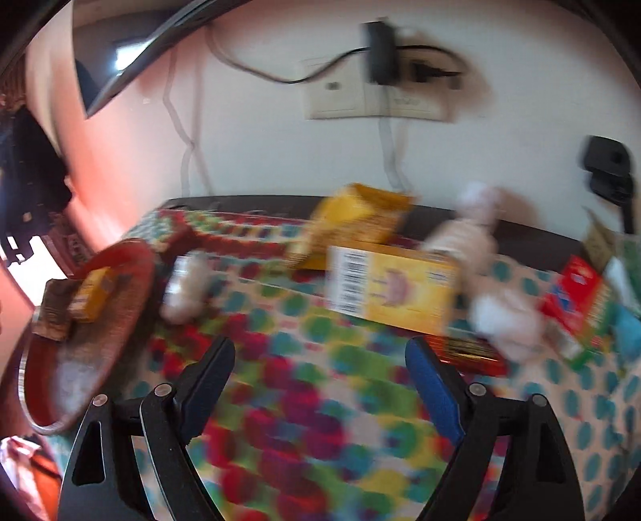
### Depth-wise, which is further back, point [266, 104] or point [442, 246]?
point [266, 104]

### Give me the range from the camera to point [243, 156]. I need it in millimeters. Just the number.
359

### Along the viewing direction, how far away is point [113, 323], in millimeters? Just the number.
227

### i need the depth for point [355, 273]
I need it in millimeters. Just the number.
167

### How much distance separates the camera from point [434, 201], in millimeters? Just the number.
294

